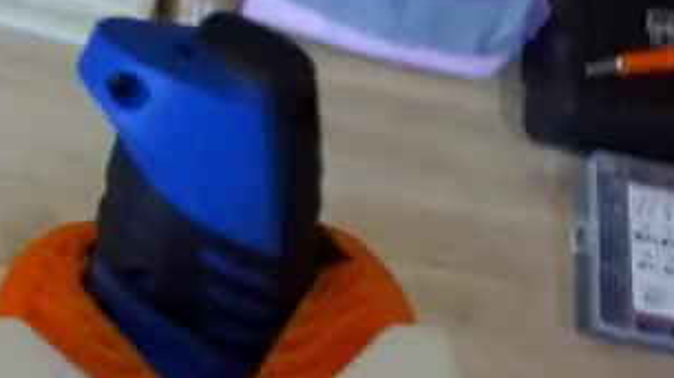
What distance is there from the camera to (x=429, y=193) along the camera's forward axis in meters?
0.65

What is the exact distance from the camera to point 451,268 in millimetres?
628

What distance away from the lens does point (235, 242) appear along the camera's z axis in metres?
0.17

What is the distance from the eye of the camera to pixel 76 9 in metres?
0.58

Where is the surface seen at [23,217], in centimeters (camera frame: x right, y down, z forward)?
(-22.1, 2.0, 54.5)

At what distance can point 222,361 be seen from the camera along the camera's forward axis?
0.17 m

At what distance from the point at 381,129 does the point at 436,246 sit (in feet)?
0.35

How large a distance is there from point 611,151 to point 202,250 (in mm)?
564

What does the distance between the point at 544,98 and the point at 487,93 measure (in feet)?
0.21

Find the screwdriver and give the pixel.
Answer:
[208,211]

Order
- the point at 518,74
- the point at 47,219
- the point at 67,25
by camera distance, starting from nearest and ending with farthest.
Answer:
1. the point at 47,219
2. the point at 67,25
3. the point at 518,74

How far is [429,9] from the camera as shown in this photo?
2.137 feet

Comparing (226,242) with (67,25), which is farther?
(67,25)

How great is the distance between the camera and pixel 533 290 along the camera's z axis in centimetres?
64.0

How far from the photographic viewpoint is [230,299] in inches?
6.85

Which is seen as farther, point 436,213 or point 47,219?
point 436,213

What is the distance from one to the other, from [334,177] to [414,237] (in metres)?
0.07

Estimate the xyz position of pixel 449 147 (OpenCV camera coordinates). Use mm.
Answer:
(88, -33, 680)
